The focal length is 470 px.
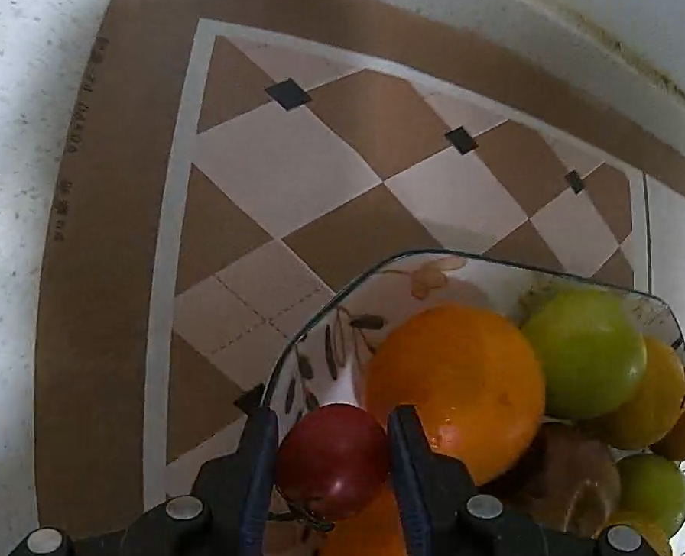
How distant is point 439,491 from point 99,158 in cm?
14.8

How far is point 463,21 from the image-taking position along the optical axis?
0.20 m

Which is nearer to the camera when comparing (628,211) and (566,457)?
(566,457)

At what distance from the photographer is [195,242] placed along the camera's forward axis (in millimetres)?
158

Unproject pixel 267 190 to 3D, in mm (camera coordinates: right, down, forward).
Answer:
(-28, -32, 169)

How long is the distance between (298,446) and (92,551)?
5.5 cm

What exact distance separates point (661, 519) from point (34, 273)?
30.1 centimetres

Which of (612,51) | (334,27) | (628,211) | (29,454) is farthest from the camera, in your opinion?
(628,211)

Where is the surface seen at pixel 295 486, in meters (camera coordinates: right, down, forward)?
(-0.011, 0.050, 0.104)

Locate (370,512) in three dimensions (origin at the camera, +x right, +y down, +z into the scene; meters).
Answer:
(0.009, 0.069, 0.127)

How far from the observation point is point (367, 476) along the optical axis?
0.11m

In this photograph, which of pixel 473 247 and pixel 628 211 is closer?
pixel 473 247

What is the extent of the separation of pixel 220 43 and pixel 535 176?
0.16 meters

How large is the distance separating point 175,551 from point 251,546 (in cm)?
1.5

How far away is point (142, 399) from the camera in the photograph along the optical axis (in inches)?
5.75

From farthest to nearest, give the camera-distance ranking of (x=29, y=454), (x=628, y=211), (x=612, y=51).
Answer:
1. (x=628, y=211)
2. (x=612, y=51)
3. (x=29, y=454)

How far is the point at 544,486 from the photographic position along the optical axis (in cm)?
14.2

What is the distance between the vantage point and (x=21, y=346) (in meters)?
0.13

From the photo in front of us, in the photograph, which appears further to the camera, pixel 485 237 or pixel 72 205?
pixel 485 237

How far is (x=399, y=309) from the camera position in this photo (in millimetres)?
169

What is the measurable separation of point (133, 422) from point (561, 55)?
267mm

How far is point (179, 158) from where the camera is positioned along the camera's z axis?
157mm

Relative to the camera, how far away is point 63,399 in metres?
0.14
